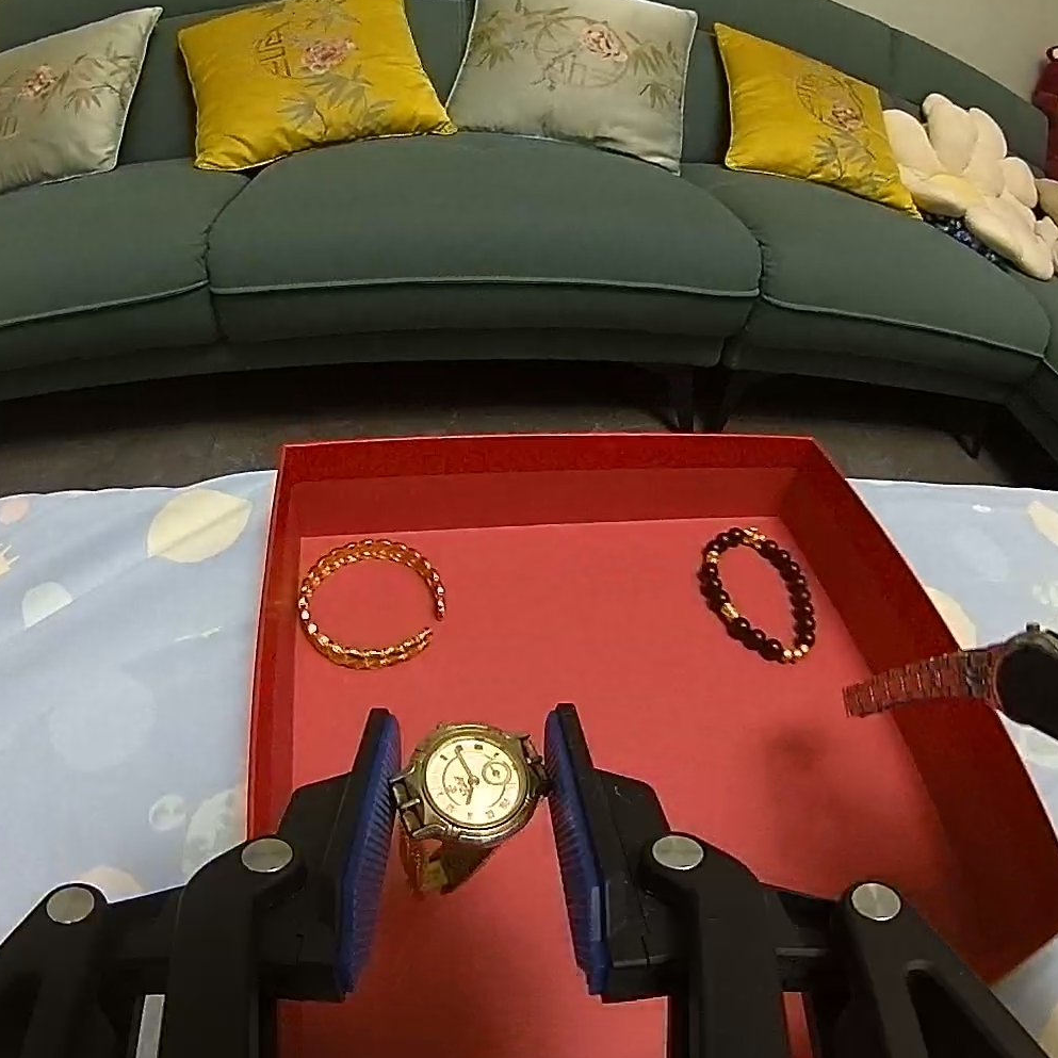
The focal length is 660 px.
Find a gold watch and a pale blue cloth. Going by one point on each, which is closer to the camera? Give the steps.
Gold watch: at (471, 785), depth ~ 10.7 cm
Pale blue cloth: at (38, 718), depth ~ 20.3 cm
Compare the depths: 10.7 < 20.3
Closer: gold watch
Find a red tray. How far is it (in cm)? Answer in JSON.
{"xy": [471, 1055], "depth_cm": 14.6}
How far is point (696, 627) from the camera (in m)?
0.258
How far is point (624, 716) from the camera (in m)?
0.229
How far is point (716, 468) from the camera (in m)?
0.283
